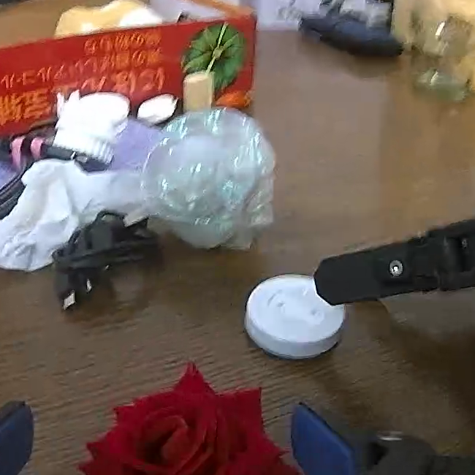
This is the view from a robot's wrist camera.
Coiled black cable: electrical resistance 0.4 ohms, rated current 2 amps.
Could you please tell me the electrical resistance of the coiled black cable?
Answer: The coiled black cable has an electrical resistance of 0.4 ohms.
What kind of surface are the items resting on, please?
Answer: A brown wood-grain tabletop
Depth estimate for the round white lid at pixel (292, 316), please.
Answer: about 21.3 cm
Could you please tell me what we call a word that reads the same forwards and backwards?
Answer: A palindrome
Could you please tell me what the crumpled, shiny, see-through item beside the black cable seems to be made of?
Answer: It seems to be made of thin clear plastic with a slightly iridescent sheen.
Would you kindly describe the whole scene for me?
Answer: A cluttered tabletop holds a red box with Japanese-style writing, crumpled white and clear wrapping, a bundled black cable and a round white disc. A black mechanical arm-like part reaches in from the right, and a red rose is at the bottom between two dark blue tips. More items, including a clear glass container, sit blurred in the background.
